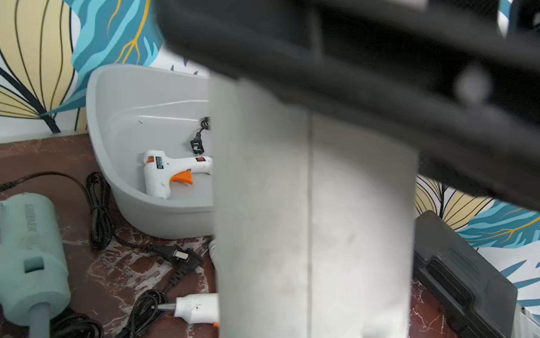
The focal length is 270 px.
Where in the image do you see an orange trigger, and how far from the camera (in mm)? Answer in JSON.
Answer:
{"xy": [183, 178], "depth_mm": 468}

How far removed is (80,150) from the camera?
0.47 metres

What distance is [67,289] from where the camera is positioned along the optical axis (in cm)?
26.4

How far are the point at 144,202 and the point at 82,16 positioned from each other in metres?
0.30

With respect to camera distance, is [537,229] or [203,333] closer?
[203,333]

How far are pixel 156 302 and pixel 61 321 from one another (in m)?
0.08

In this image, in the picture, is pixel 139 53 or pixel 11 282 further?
pixel 139 53

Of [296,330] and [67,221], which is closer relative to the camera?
[296,330]

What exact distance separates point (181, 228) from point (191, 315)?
0.10 meters

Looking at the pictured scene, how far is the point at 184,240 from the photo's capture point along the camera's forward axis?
39.6 centimetres

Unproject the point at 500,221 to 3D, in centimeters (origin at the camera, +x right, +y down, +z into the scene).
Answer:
(52.0, 10.9, 53.5)

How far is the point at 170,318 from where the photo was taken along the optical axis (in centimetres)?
31.9

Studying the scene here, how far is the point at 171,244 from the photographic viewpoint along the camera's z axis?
383mm

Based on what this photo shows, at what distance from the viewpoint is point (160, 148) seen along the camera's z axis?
20.60 inches

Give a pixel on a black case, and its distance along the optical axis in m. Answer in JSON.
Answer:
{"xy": [461, 280], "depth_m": 0.437}

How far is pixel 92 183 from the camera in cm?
38.7

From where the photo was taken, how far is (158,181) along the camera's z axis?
43.2 centimetres

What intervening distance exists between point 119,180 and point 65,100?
0.826 feet

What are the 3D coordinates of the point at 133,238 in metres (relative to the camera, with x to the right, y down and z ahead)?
(-0.173, 0.087, 0.381)
